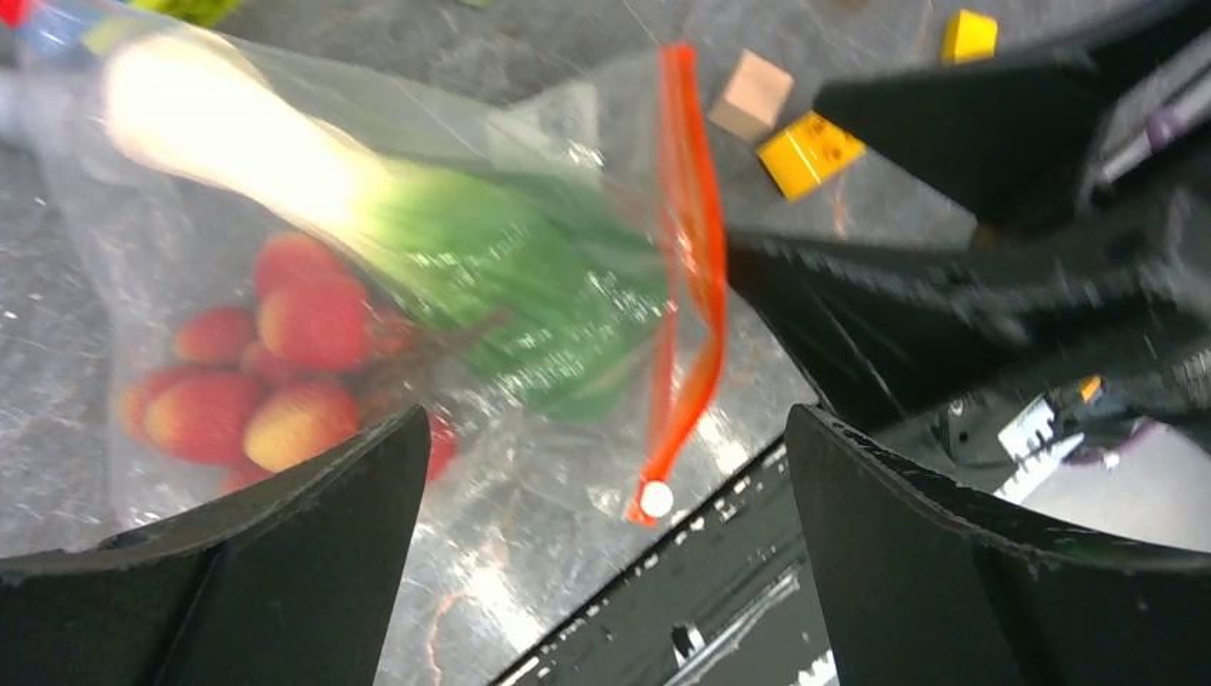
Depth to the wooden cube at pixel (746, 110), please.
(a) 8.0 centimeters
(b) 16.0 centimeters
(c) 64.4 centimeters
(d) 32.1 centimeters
(d) 32.1 centimeters
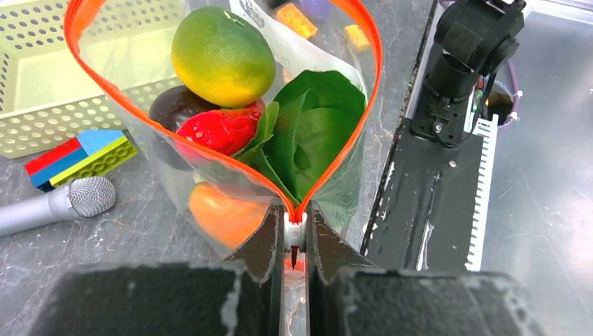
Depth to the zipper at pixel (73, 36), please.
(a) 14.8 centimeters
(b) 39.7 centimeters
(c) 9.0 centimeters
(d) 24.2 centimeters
(a) 14.8 centimeters
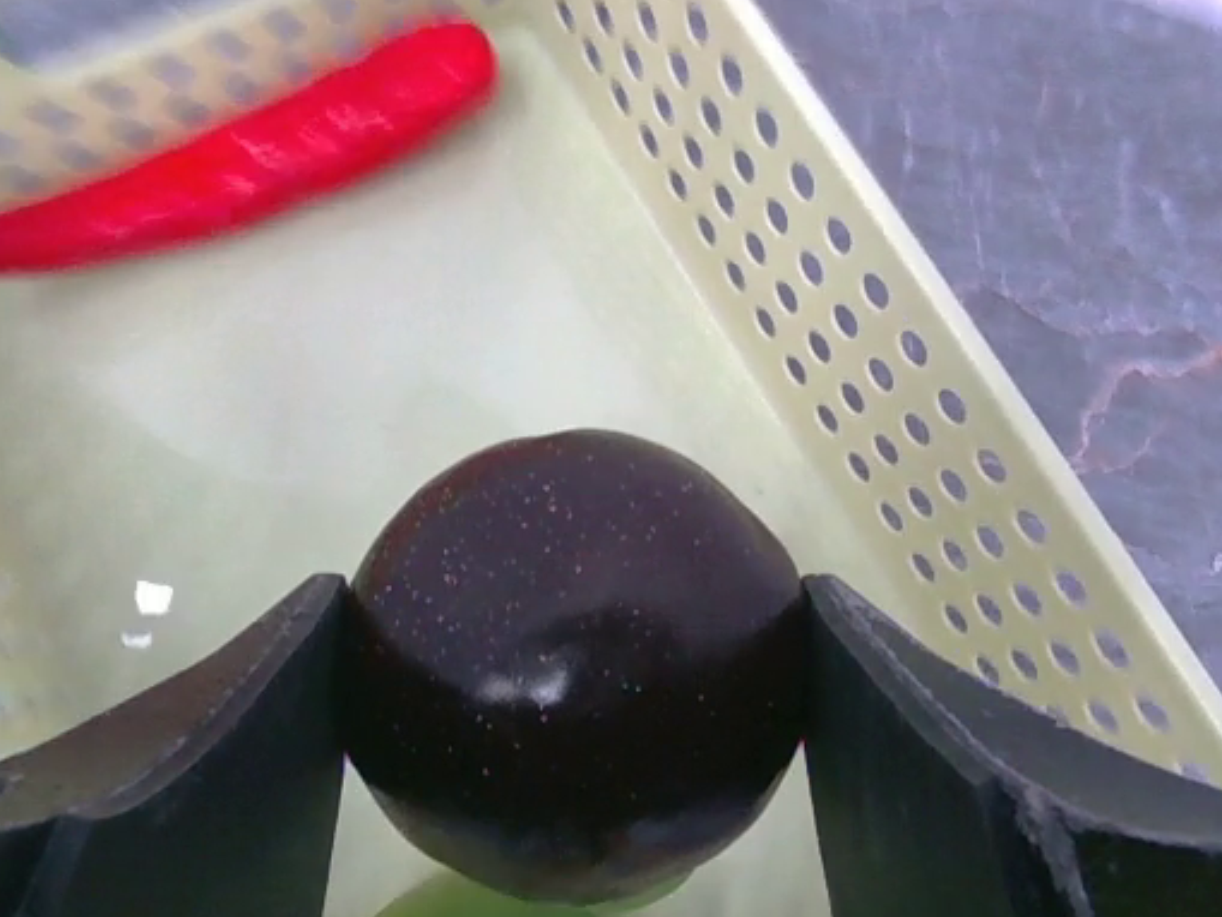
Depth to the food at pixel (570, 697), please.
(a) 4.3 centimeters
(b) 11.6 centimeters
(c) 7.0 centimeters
(b) 11.6 centimeters
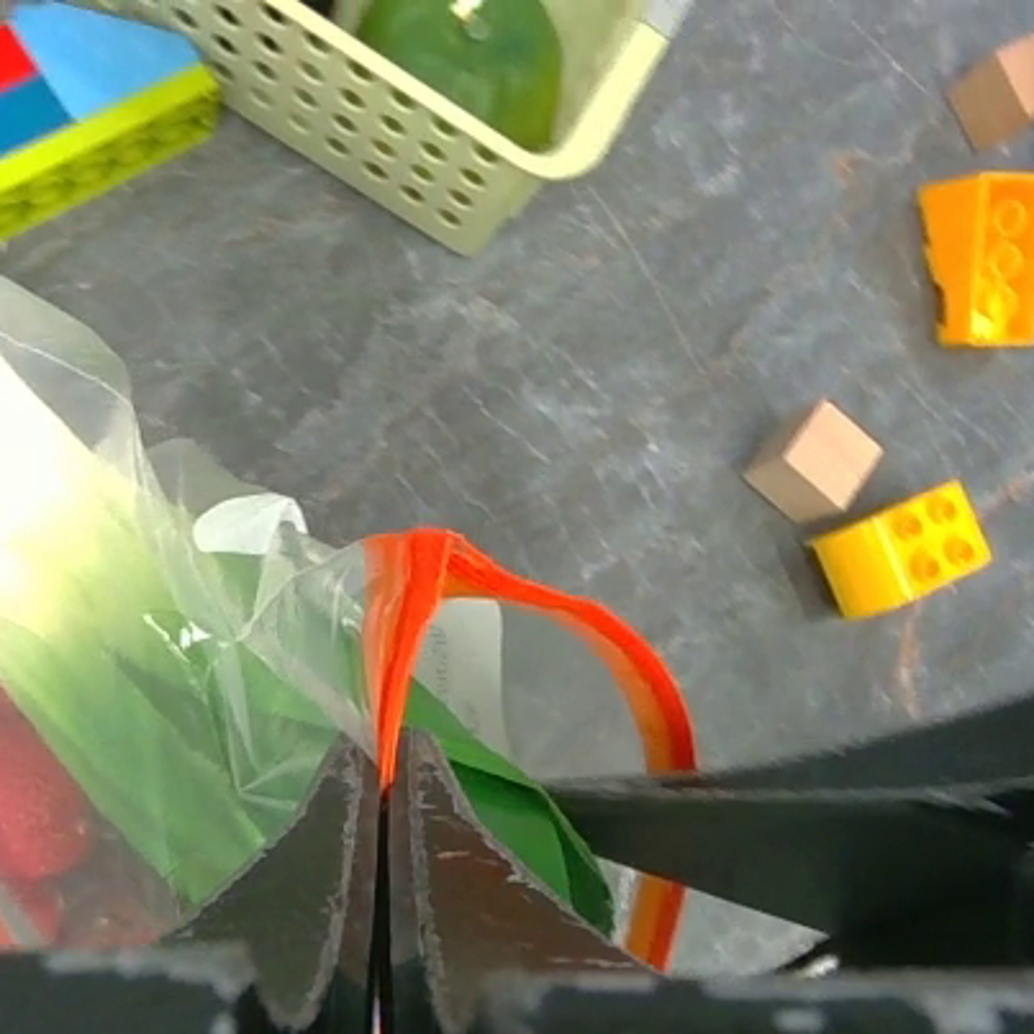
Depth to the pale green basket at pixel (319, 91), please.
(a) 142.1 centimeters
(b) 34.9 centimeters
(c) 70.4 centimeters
(b) 34.9 centimeters
